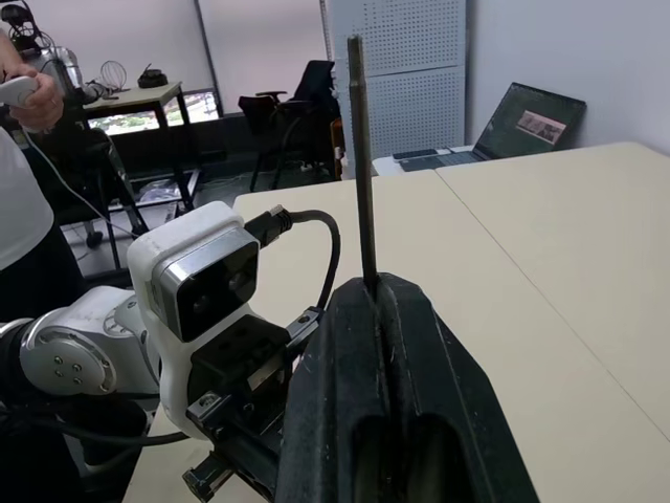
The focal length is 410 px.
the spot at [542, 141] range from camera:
90 centimetres
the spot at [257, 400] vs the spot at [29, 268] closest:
The spot at [257, 400]
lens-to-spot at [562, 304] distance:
41 centimetres
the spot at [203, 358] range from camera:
17 centimetres
